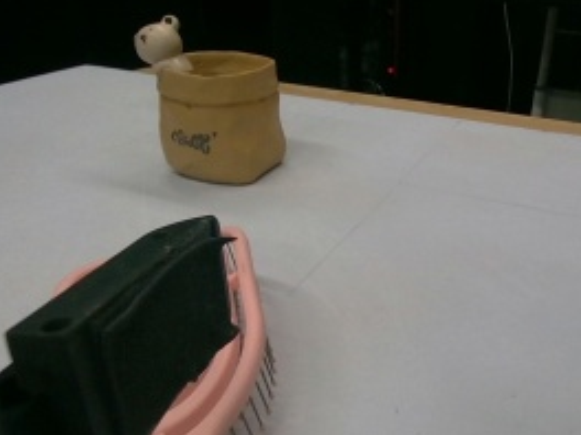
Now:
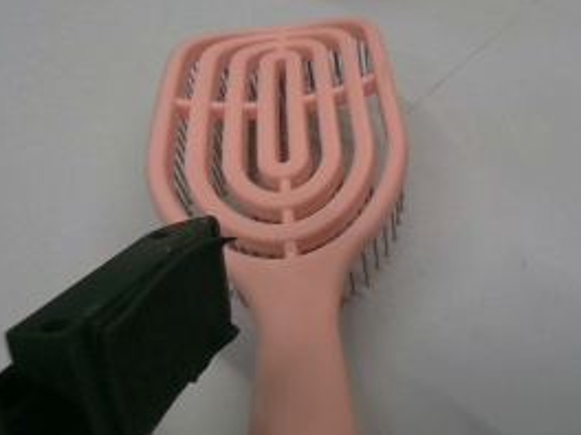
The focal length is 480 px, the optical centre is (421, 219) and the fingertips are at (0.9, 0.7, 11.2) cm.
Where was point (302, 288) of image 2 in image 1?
out of view
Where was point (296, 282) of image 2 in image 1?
out of view
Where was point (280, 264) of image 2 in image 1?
out of view
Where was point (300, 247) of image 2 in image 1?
out of view
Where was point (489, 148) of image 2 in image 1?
[363, 312]
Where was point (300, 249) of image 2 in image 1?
out of view
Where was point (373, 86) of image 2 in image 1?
[236, 283]
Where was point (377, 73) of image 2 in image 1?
[239, 271]
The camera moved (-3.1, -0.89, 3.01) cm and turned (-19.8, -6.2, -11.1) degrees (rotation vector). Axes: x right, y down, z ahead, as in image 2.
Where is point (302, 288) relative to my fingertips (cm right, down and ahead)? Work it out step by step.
Match in image 1: out of view, so can't triangulate
Estimated depth ≈ 11.8 cm
Right of the camera = (x − centre x) × depth ÷ focal length = (302 − 421) × 11.8 ÷ 480 = -2.9 cm
Down from the camera = (y − centre y) × depth ÷ focal length = (288 − 219) × 11.8 ÷ 480 = 1.7 cm
From the fingertips = (right, down, depth) − fingertips = (-2.9, 1.7, 11.8) − (0.9, 0.7, 11.2) = (-3.8, 1.0, 0.6) cm
Would the fingertips close on that exact spot? maybe
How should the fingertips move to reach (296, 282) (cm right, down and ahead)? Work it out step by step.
Match in image 1: out of view, so can't triangulate
Estimated depth ≈ 11.9 cm
Right of the camera = (x − centre x) × depth ÷ focal length = (296 − 421) × 11.9 ÷ 480 = -3.1 cm
Down from the camera = (y − centre y) × depth ÷ focal length = (282 − 219) × 11.9 ÷ 480 = 1.6 cm
From the fingertips = (right, down, depth) − fingertips = (-3.1, 1.6, 11.9) − (0.9, 0.7, 11.2) = (-4.0, 0.9, 0.7) cm
Would the fingertips close on that exact spot? maybe
